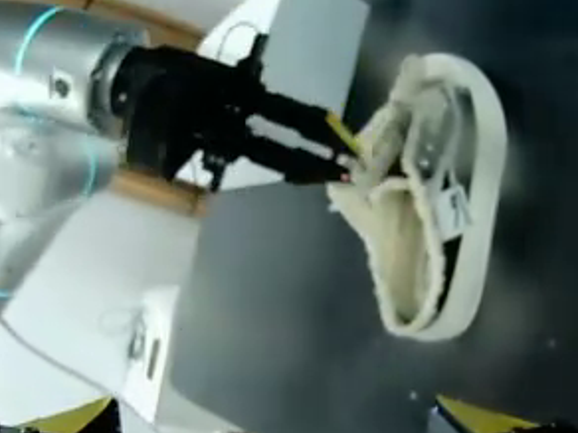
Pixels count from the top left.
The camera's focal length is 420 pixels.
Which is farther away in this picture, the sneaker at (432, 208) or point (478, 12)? point (478, 12)
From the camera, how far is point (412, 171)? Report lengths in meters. approx. 0.270 m
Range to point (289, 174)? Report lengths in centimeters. approx. 32.1 cm
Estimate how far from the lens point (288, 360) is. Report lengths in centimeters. approx. 47.4 cm
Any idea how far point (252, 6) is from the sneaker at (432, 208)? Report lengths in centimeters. approx. 55.2 cm
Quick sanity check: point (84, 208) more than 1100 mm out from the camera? yes
